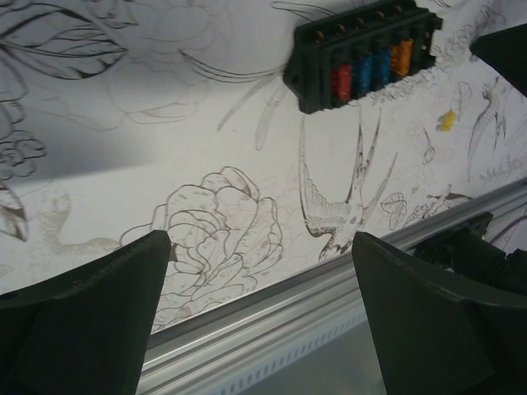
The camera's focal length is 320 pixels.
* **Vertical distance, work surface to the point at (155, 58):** 0.00 m
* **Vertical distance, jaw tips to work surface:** 0.07 m
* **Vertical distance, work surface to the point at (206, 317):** 0.00 m
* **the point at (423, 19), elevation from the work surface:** 0.03 m
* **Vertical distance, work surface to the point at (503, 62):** 0.03 m
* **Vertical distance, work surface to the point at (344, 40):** 0.02 m
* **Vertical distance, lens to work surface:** 0.17 m
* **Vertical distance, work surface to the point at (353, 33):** 0.02 m
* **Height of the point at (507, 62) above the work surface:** 0.04 m
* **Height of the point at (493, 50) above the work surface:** 0.02 m
